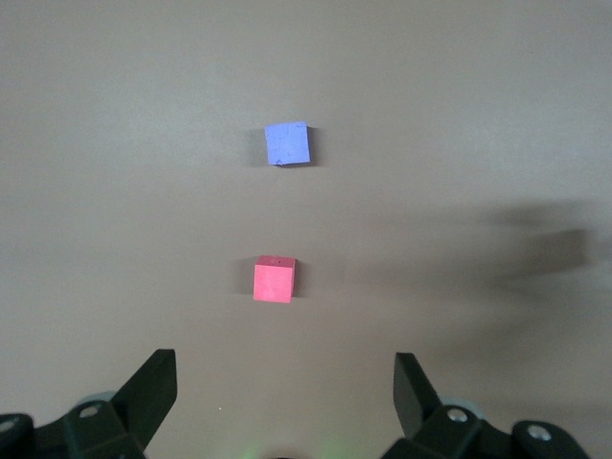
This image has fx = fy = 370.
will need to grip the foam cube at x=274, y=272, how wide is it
Looks like 6.1 centimeters.
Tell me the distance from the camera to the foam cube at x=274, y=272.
Roughly 58.4 centimeters.
